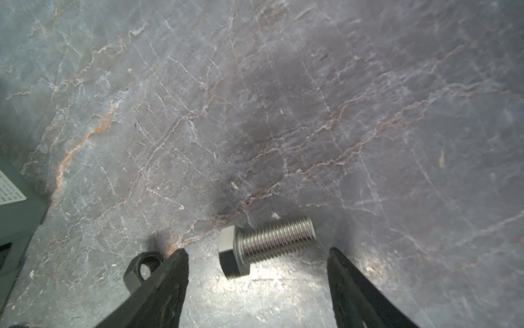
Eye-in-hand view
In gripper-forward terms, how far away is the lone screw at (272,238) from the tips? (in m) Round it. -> 0.01 m from the fingertips.
